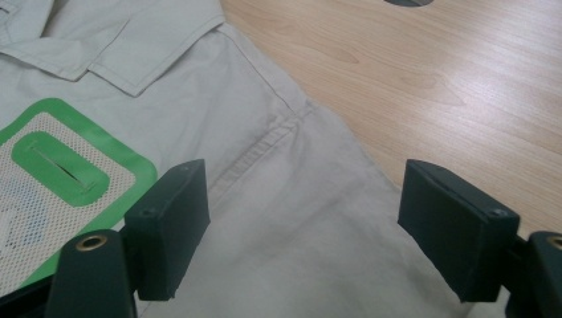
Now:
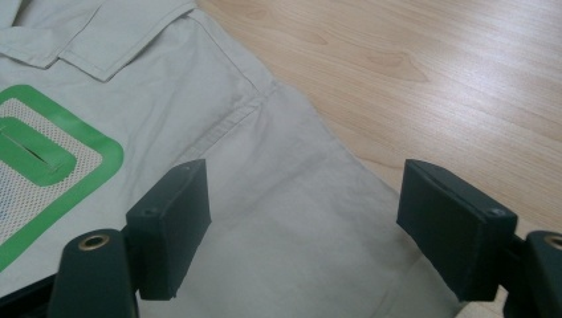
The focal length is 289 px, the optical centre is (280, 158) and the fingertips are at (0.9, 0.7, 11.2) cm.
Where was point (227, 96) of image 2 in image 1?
[262, 116]
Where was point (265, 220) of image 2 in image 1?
[306, 250]
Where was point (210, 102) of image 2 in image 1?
[246, 123]
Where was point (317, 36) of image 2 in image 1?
[348, 54]
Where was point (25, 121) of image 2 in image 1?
[57, 136]
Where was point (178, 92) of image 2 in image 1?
[212, 110]
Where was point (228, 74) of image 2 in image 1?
[262, 93]
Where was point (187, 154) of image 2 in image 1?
[224, 177]
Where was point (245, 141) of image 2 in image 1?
[282, 164]
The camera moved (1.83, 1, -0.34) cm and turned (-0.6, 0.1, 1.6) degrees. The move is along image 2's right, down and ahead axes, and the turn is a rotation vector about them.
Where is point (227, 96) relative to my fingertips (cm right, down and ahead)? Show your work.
Same point in image 1: (262, 116)
Lens distortion: small
With the camera's turn undone = (262, 116) rotated by (0.6, -0.1, -1.6) degrees = (260, 113)
Shift in x = 260 - 227 = 33 px
Pixels from centre = 260 - 280 = -20 px
Depth = (focal length * move right - pixels from centre * move ahead) / shift = (289 * 1.83 - (-20) * (-0.34)) / 33 = (528.87 - 6.8) / 33 = 522.07 / 33 = 15.8 cm
Right of the camera = (x - centre x) * depth / focal length = (227 - 280) * 15.8 / 289 = -2.9 cm
Down from the camera = (y - centre y) * depth / focal length = (96 - 158) * 15.8 / 289 = -3.4 cm
From the fingertips = (right, down, depth) - fingertips = (-2.9, -3.4, 15.8) - (0.9, 0.7, 11.2) = (-3.8, -4.1, 4.6) cm
Between the fingers? no
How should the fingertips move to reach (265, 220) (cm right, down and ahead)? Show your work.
Same point in image 1: (306, 250)
Lens distortion: small
With the camera's turn undone = (306, 250) rotated by (0.6, -0.1, -1.6) degrees = (308, 246)
Shift in x = 308 - 265 = 43 px
Pixels from centre = 308 - 280 = 28 px
Depth = (focal length * move right - pixels from centre * move ahead) / shift = (289 * 1.83 - 28 * (-0.34)) / 43 = (528.87 - (-9.52)) / 43 = 538.39 / 43 = 12.5 cm
Right of the camera = (x - centre x) * depth / focal length = (265 - 280) * 12.5 / 289 = -0.6 cm
Down from the camera = (y - centre y) * depth / focal length = (220 - 158) * 12.5 / 289 = 2.7 cm
From the fingertips = (right, down, depth) - fingertips = (-0.6, 2.7, 12.5) - (0.9, 0.7, 11.2) = (-1.5, 2.0, 1.3) cm
Between the fingers? no
